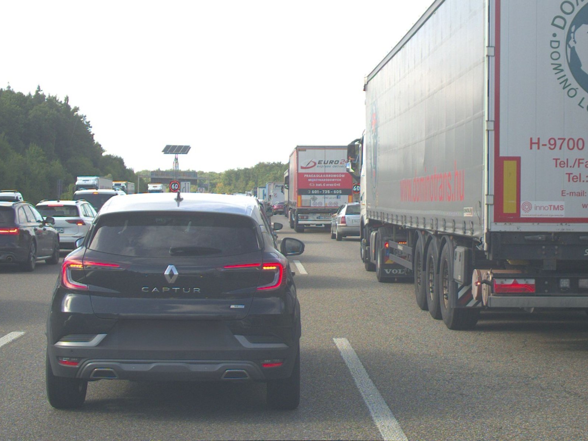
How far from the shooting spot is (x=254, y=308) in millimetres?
8511

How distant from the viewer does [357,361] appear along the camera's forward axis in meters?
11.9

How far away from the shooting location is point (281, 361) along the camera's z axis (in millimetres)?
8407

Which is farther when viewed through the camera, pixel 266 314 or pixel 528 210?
pixel 528 210

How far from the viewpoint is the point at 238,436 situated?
817 centimetres

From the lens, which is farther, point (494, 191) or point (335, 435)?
point (494, 191)

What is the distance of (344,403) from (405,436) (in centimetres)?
128

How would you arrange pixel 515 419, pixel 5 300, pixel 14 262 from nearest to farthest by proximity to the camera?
pixel 515 419 → pixel 5 300 → pixel 14 262

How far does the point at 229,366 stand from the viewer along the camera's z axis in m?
8.29

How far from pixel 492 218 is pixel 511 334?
9.11 ft

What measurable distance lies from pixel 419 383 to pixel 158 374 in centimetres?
304

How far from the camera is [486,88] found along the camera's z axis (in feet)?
38.8

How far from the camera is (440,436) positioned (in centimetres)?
822

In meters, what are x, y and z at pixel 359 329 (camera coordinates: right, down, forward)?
(0.77, 1.27, 14.83)

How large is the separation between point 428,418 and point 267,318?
1502 mm

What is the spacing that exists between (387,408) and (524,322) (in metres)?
6.86

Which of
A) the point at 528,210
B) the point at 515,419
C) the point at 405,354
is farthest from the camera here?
the point at 405,354

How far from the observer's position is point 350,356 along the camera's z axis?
12.3 m

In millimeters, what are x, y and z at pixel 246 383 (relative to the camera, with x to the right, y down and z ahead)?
(-318, 1080, 8393)

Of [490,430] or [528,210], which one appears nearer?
[490,430]

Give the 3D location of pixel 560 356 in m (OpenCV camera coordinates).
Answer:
(2.57, 1.30, 12.16)

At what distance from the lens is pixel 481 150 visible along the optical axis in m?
12.5

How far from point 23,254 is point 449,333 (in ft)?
41.3
